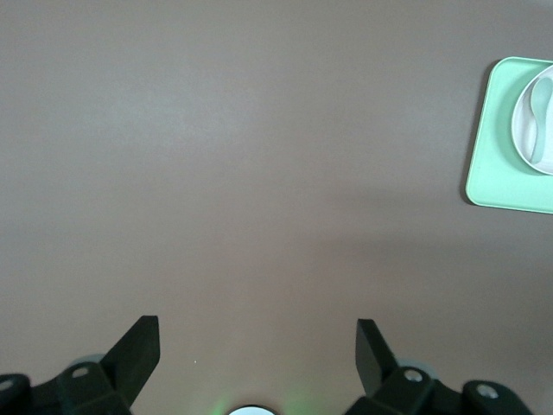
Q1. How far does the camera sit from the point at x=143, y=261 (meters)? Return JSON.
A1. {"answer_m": 0.663}

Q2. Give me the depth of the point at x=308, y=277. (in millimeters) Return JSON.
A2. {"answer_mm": 667}

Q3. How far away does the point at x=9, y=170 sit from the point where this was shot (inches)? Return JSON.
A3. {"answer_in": 24.9}

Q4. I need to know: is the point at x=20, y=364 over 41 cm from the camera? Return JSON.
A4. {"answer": true}

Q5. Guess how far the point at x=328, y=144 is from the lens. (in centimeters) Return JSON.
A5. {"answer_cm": 62.1}

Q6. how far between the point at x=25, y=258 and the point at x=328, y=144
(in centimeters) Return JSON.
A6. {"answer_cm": 63.9}

